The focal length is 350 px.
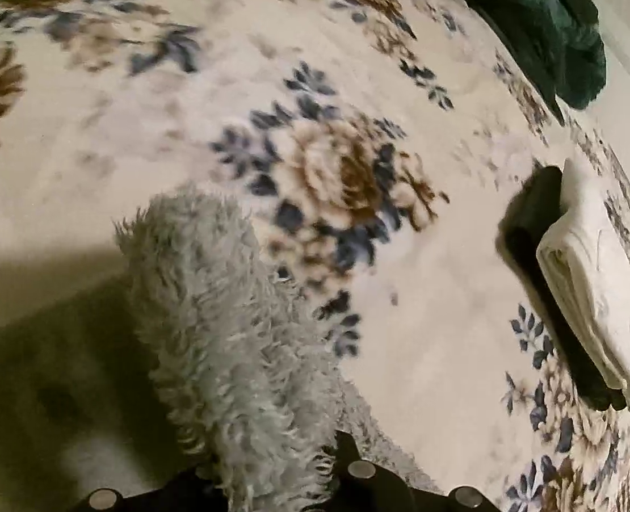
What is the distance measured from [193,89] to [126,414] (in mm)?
246

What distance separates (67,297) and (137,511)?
0.499 ft

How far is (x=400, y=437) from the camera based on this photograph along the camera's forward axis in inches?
8.28

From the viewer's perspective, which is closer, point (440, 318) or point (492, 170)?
point (440, 318)

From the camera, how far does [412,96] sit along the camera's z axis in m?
0.356

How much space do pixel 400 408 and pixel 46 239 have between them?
10.48 inches

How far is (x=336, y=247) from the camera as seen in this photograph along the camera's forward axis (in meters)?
0.245

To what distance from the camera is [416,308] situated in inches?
9.94

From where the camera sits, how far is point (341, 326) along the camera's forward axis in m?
0.224

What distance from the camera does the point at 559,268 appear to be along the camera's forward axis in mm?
283

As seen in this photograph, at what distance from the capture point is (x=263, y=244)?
0.223 m

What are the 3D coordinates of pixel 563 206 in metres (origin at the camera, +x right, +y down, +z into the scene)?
(0.333, -0.080, 0.362)

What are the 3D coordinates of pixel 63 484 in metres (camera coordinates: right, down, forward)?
(-0.143, 0.125, 0.118)

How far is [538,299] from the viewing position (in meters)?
0.320

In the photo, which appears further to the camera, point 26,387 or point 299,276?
point 299,276

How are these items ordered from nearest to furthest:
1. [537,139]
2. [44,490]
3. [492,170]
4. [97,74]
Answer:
1. [44,490]
2. [97,74]
3. [492,170]
4. [537,139]

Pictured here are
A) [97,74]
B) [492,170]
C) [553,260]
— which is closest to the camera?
[97,74]

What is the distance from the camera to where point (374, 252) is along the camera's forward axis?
10.08 inches

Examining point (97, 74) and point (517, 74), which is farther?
point (517, 74)

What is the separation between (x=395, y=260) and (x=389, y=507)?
21.4cm

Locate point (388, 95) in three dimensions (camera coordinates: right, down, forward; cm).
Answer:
(8.3, -17.9, 33.9)

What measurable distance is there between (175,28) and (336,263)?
278 millimetres

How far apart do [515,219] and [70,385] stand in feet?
1.399
